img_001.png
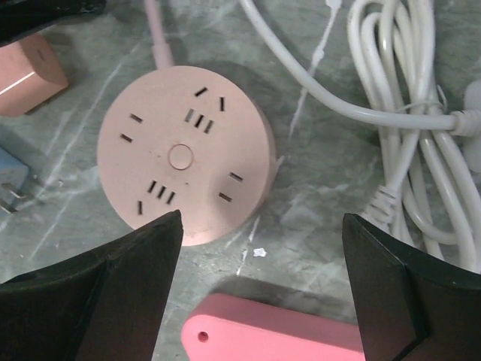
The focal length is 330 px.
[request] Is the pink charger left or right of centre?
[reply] left
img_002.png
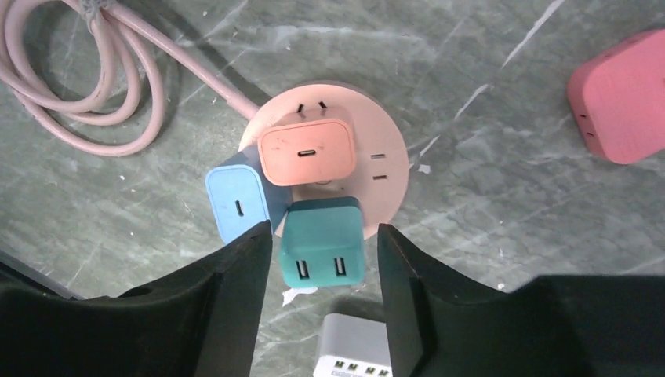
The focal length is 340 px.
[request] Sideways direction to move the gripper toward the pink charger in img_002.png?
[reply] right
